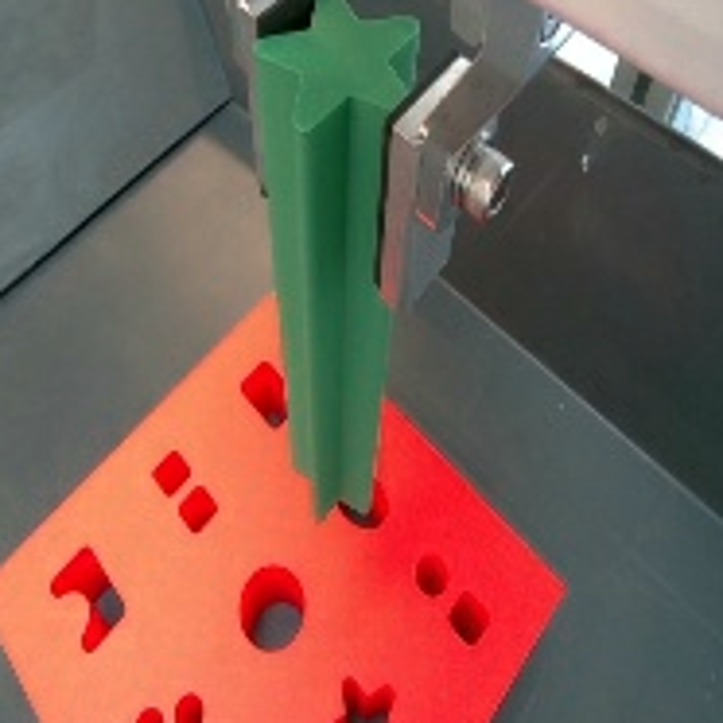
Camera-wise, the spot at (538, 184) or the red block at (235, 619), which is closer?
the red block at (235, 619)
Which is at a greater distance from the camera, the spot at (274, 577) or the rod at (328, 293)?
the spot at (274, 577)
